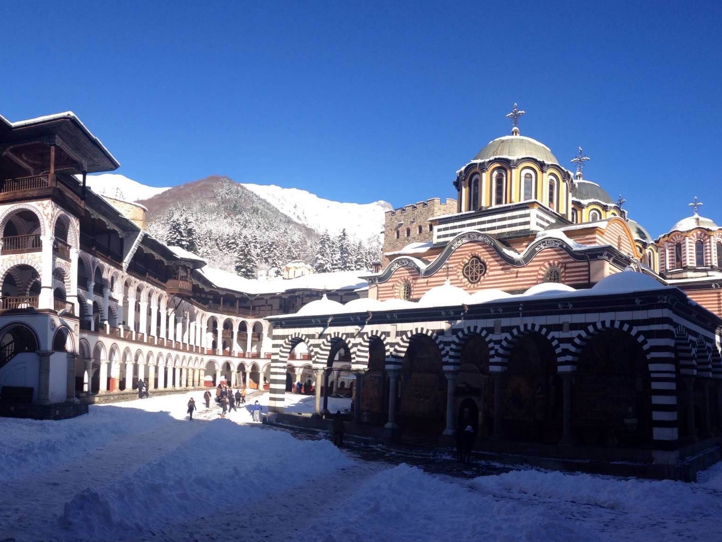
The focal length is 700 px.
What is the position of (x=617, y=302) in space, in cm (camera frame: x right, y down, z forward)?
(727, 90, 2039)

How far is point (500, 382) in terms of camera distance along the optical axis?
73.6 feet

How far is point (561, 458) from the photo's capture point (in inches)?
789

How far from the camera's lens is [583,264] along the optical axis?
2673 centimetres

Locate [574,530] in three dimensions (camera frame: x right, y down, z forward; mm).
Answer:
(3465, 4221, 11689)

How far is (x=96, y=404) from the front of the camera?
111 feet

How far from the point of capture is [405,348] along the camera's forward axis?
2499 cm

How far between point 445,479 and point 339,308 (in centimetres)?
1167

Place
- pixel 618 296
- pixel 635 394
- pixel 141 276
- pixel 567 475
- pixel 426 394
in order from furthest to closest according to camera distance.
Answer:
pixel 141 276, pixel 426 394, pixel 635 394, pixel 618 296, pixel 567 475

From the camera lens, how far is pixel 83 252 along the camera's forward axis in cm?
3443

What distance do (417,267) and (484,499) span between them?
17.3 metres

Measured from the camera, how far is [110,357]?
38644 millimetres

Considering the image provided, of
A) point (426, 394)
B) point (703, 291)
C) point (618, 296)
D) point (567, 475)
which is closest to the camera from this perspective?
point (567, 475)

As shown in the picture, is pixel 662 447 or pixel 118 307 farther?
pixel 118 307

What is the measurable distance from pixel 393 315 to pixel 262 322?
37.9 meters

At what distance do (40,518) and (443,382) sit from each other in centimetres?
2011

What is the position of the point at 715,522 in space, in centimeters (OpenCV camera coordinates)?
(670, 477, 1374)

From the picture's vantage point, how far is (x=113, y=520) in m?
10.1

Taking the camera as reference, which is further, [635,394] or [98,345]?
[98,345]

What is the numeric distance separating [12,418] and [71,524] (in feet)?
53.5

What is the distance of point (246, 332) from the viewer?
6328 centimetres

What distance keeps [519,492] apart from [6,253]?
2221cm

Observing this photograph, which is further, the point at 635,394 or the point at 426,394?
the point at 426,394
